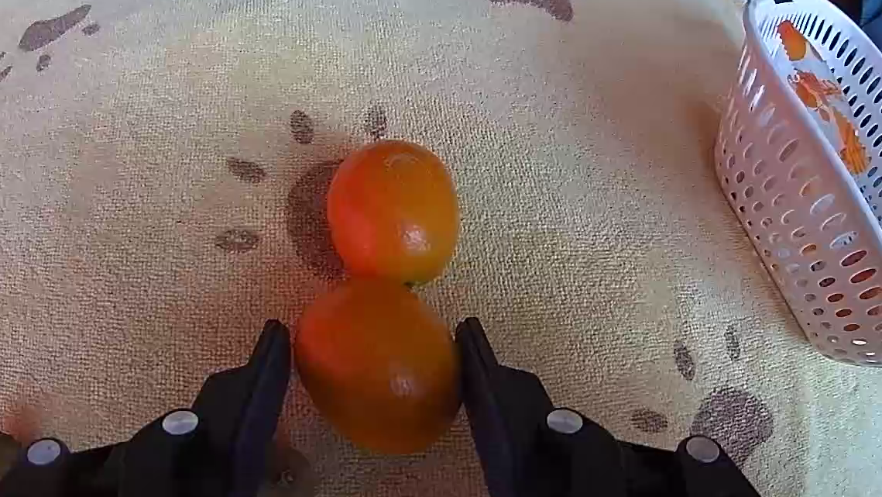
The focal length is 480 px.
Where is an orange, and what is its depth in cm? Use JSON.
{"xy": [374, 353], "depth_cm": 9.8}
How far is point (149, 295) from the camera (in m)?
0.135
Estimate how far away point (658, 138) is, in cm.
17.4
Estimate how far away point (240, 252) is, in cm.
14.4
